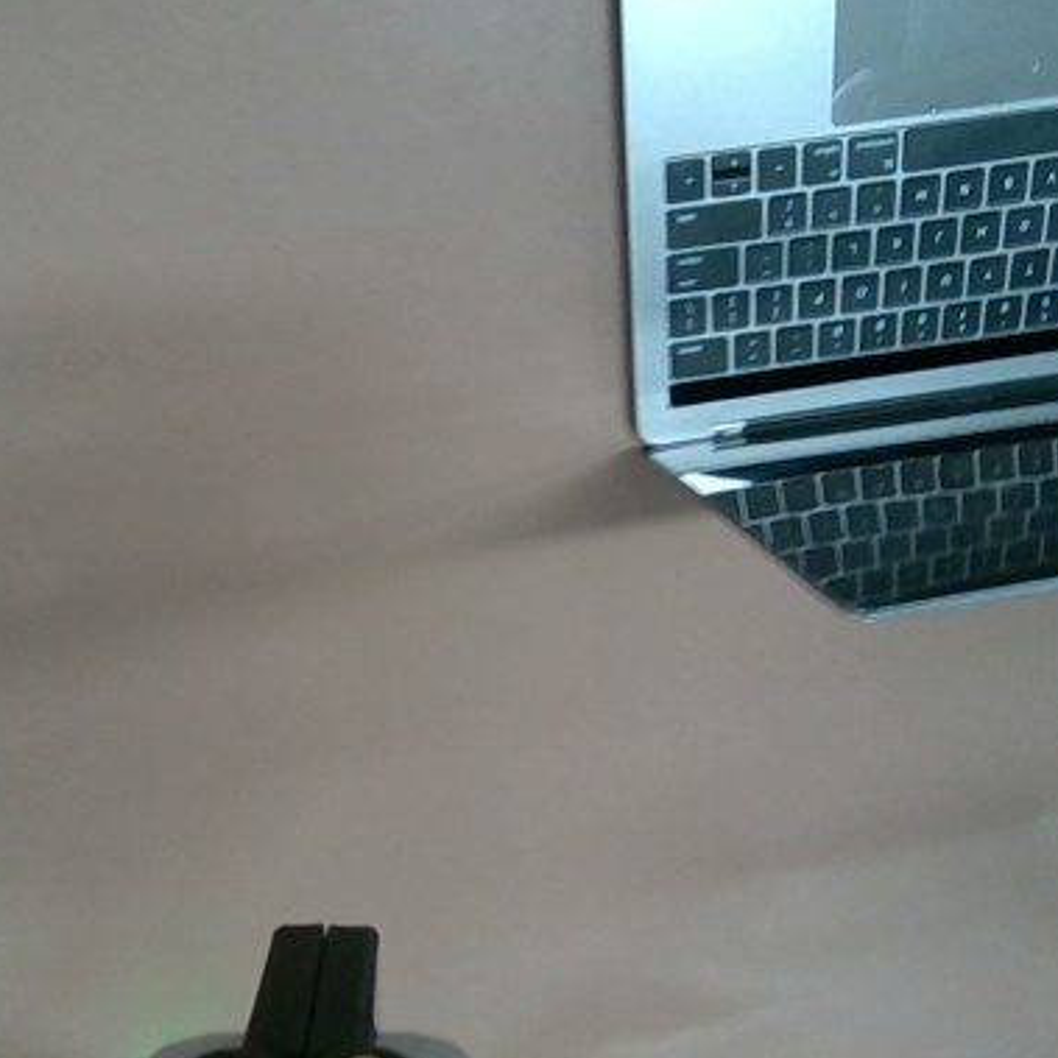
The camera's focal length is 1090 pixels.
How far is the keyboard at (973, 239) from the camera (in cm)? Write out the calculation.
Actual size ≈ 10.2 cm
Edges: (957, 121), (990, 357)
Size in the image = √((990 - 957)² + (357 - 121)²) = 238 px
Depth = focal length × actual size / size in the image = 1090 × 10.2 / 238 = 46.7 cm
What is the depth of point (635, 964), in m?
0.62
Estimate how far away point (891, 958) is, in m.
0.64
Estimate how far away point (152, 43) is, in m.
0.40
